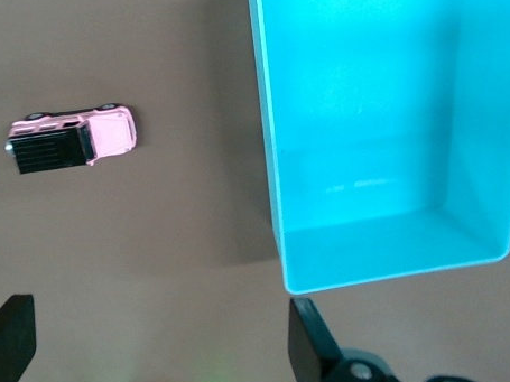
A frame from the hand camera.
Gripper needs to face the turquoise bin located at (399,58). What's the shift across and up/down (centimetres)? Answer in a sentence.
Shift 23.7 cm to the right and 12.2 cm up.
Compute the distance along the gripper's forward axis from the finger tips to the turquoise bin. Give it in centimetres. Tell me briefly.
Around 31.9 cm to go.
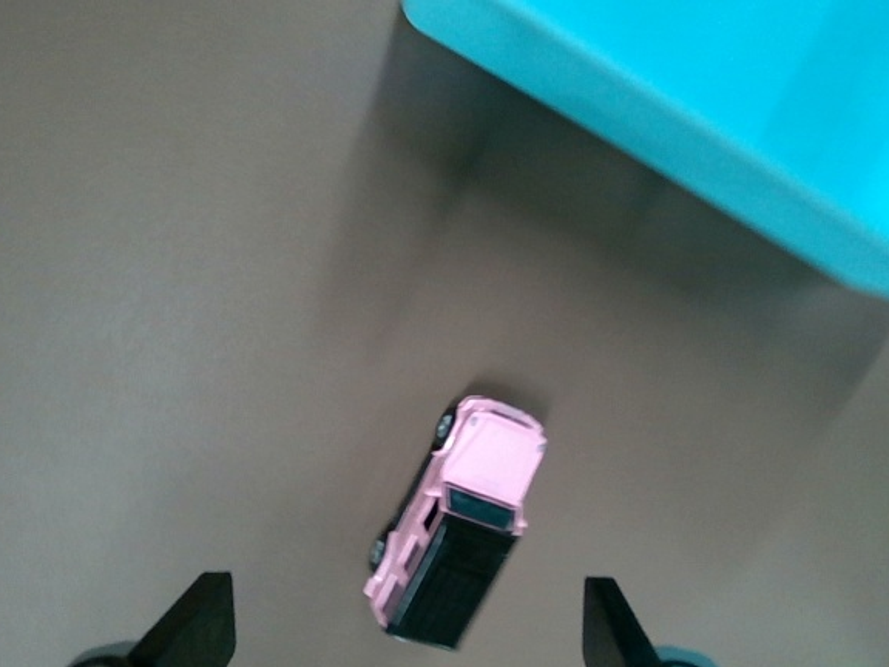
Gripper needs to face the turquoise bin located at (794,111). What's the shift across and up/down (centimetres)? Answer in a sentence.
Shift 19.4 cm to the right and 18.0 cm up.
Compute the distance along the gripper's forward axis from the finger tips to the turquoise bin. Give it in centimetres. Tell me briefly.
Around 17.2 cm to go.
